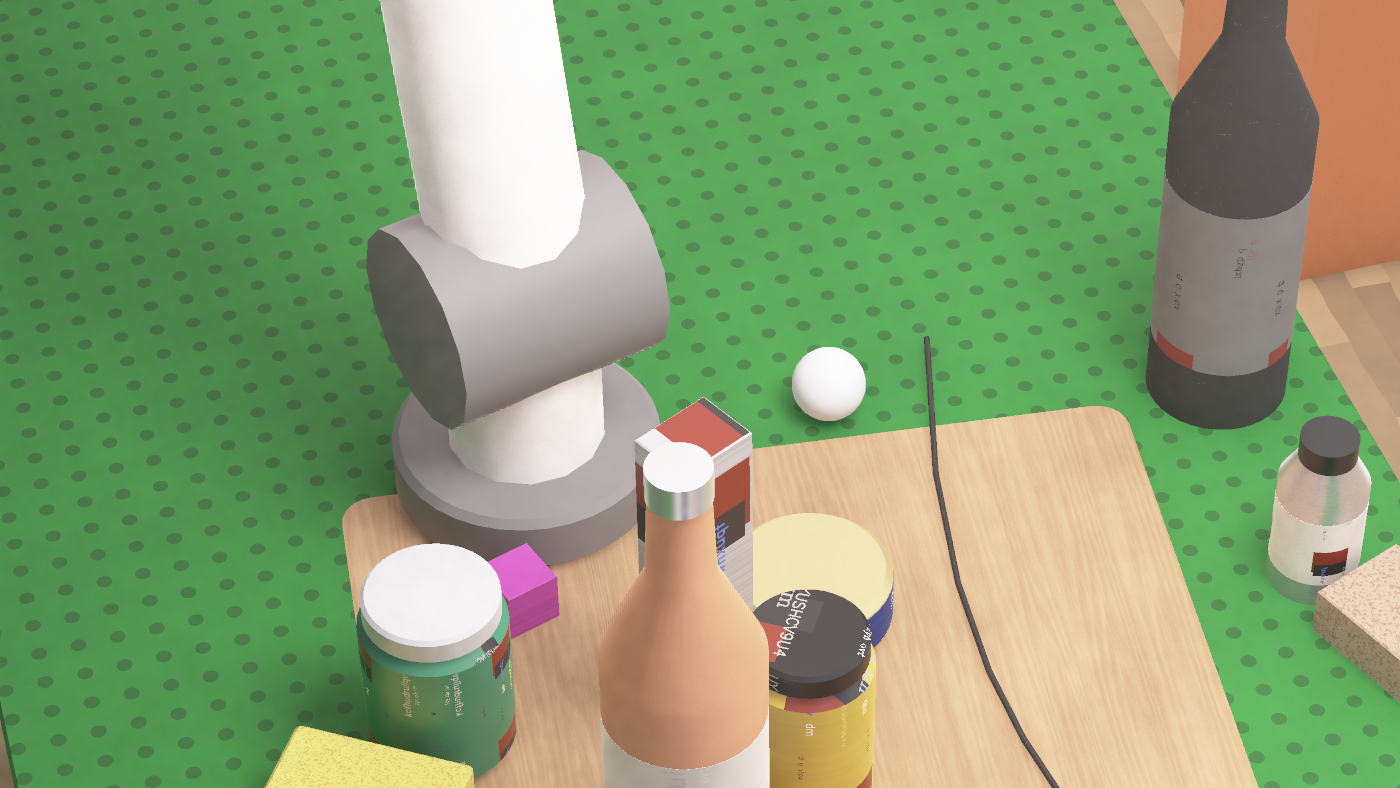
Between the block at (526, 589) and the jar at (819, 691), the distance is 0.22 m.
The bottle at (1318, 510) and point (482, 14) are 0.49 m apart.
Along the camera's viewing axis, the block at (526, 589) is 1.95 m out.
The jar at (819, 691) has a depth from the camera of 1.78 m.
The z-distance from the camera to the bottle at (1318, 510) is 1.93 m.
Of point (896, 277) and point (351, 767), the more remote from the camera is point (896, 277).
